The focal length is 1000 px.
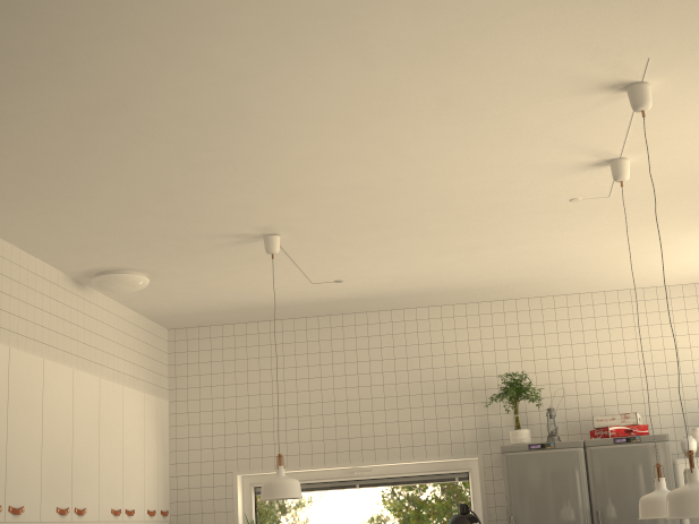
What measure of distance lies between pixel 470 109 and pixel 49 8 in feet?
5.60

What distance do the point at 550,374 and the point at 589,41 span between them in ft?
14.0

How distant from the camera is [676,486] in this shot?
22.0 ft

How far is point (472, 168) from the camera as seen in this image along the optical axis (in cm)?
478

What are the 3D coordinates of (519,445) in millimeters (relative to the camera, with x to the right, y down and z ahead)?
(1174, 1268, 6876)

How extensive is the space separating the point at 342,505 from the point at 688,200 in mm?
3642

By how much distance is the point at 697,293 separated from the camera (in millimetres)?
7434

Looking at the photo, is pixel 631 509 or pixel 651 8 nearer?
pixel 651 8

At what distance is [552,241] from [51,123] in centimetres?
321

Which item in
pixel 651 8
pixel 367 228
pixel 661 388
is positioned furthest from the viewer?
pixel 661 388

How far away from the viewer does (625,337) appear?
293 inches

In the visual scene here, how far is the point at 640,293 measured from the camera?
750 centimetres

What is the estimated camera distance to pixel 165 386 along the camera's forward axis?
787 cm

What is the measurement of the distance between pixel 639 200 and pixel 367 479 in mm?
3334

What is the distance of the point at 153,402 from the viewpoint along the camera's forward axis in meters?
7.54

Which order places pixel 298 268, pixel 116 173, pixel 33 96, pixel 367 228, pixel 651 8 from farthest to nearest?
pixel 298 268, pixel 367 228, pixel 116 173, pixel 33 96, pixel 651 8

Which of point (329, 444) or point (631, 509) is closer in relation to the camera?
point (631, 509)

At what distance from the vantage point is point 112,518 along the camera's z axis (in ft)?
21.6

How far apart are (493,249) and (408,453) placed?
2022 mm

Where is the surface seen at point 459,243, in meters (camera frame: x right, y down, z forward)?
(0.67, -0.11, 6.06)

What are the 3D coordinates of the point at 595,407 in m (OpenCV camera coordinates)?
(1.82, 1.08, 7.35)

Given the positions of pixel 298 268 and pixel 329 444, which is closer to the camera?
pixel 298 268

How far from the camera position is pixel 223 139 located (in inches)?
169
